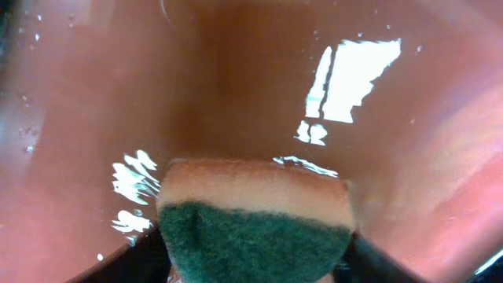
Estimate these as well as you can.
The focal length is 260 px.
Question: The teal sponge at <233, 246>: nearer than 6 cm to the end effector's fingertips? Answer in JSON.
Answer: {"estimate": true}

